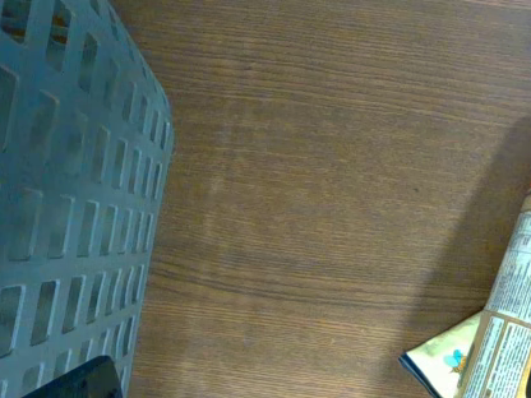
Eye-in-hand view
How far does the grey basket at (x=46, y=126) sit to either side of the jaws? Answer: 4.4 in left.
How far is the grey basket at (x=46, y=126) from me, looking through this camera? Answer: 6.5 in.
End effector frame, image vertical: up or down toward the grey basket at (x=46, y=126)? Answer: Up.
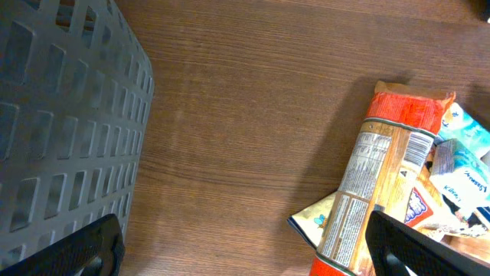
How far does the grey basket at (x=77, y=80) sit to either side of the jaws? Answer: 4.3 in left.
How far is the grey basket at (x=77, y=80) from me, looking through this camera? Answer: 6.3 in.
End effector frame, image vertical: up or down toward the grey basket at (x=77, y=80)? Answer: Up.
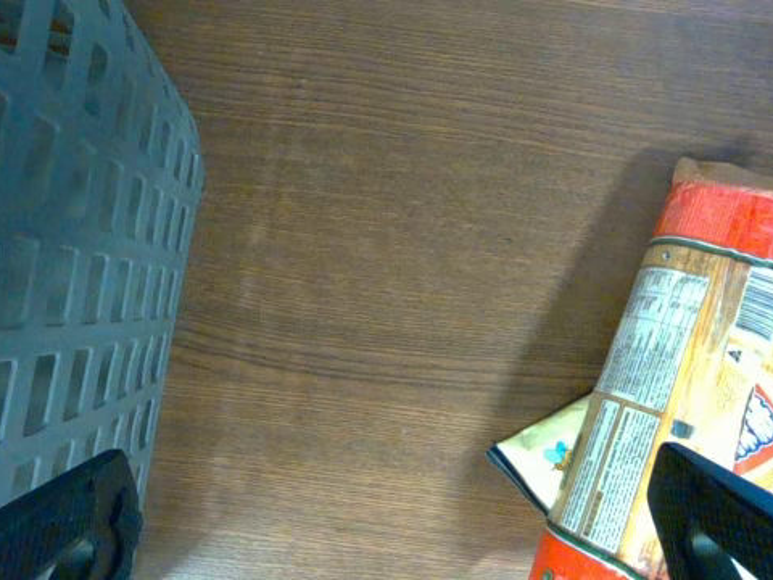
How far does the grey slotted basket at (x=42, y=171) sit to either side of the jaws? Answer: 4.8 in left.
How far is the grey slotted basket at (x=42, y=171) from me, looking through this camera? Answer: 7.0 in.
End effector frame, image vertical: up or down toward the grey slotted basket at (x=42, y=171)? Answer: Up.
